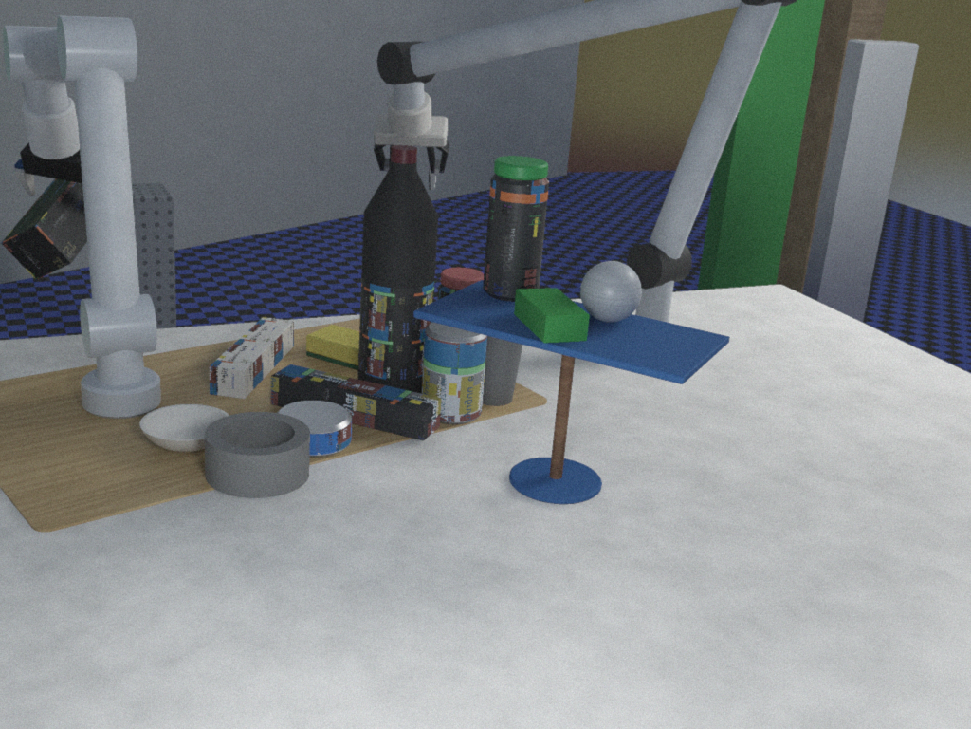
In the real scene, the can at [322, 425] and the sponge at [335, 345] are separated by 0.28 metres, point to point.
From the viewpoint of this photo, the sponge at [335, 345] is 1.50 metres away.
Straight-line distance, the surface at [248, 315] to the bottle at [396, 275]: 2.65 metres.
